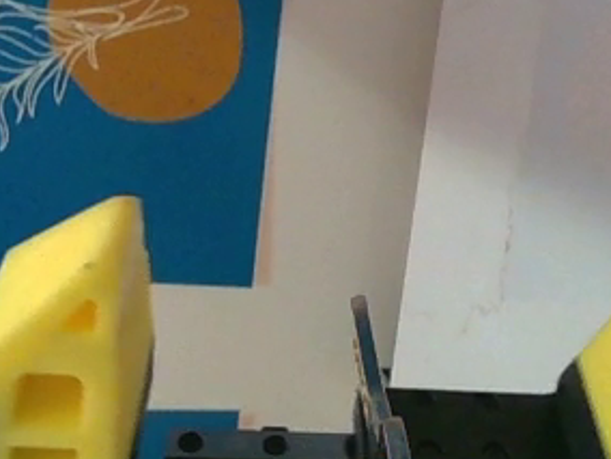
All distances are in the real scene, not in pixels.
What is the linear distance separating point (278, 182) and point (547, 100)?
0.315 m

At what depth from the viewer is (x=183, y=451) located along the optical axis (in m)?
0.204

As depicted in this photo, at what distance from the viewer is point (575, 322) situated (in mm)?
457

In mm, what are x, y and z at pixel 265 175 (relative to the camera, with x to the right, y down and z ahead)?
(-34, -48, 765)

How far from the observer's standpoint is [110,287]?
0.441 feet

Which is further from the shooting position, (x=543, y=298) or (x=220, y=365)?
(x=220, y=365)

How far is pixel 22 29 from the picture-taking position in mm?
708

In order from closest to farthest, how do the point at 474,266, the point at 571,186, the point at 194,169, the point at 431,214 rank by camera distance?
the point at 571,186 → the point at 474,266 → the point at 431,214 → the point at 194,169

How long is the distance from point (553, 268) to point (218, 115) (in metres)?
0.362

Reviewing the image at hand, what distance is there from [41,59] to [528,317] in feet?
1.472

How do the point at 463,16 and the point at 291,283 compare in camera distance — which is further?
the point at 291,283

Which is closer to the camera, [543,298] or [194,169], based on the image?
[543,298]

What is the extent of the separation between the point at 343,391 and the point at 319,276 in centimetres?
12.1

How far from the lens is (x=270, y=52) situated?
0.739 metres

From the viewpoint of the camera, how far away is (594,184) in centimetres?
44.5

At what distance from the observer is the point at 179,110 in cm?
74.1

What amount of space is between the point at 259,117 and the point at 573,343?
0.384m

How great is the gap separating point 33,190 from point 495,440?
2.005ft

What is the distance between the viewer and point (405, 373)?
742 millimetres

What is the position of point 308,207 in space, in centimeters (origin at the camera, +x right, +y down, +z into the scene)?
(0.4, -2.0, 77.8)

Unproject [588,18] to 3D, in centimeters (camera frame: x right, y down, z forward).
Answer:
(16.1, -12.0, 46.3)

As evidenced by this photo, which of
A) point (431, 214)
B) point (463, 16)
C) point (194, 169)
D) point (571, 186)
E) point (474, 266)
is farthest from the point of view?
point (194, 169)

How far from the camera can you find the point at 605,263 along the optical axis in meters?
0.430
